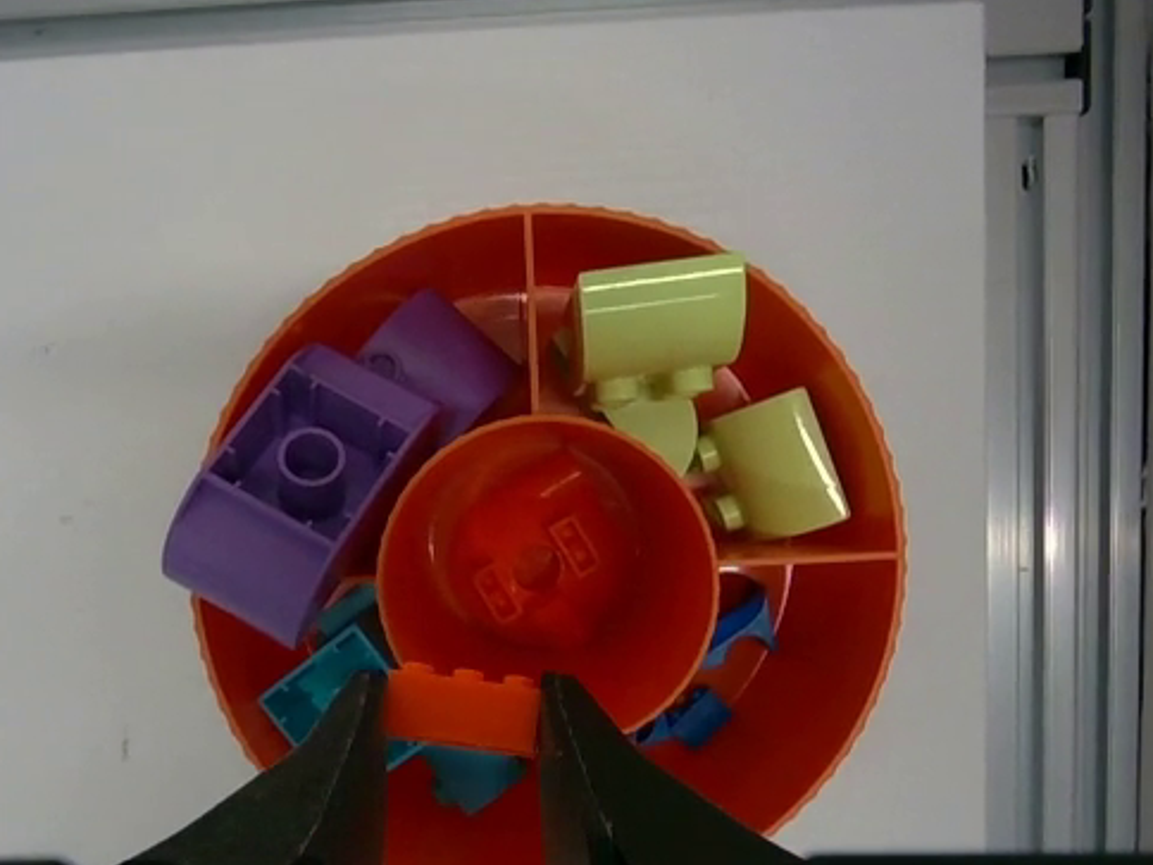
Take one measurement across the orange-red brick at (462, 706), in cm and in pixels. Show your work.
Physical size ≈ 1.1 cm
Edges: (457, 746), (468, 671)
Size in the image = √((468 - 457)² + (746 - 671)²) = 76 px
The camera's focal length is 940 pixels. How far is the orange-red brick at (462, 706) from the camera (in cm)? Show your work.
Distance = focal length × physical size / size in the image = 940 × 1.1 / 76 = 13.6 cm
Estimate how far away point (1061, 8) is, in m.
0.285
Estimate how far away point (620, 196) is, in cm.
27.7
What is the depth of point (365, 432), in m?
0.192
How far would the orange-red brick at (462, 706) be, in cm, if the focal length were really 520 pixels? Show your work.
Distance = focal length × physical size / size in the image = 520 × 1.1 / 76 = 7.5 cm
